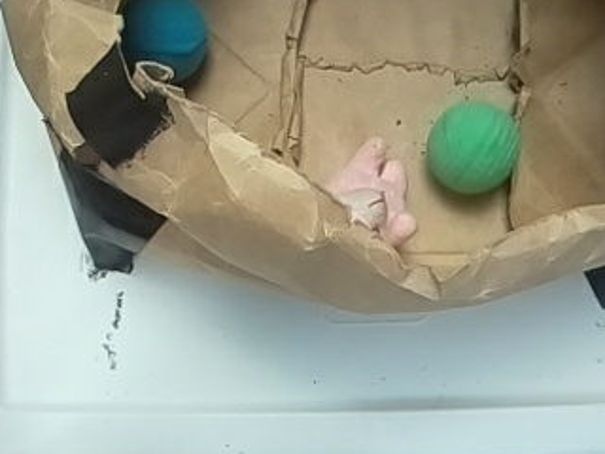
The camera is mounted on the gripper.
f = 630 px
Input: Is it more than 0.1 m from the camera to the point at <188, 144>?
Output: Yes
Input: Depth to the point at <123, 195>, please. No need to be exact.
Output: Around 0.21 m.
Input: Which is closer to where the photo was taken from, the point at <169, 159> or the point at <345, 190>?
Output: The point at <169, 159> is nearer.
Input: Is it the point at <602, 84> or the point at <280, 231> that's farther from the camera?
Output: My answer is the point at <602, 84>.
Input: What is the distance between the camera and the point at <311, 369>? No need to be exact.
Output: Roughly 0.28 m from the viewpoint.
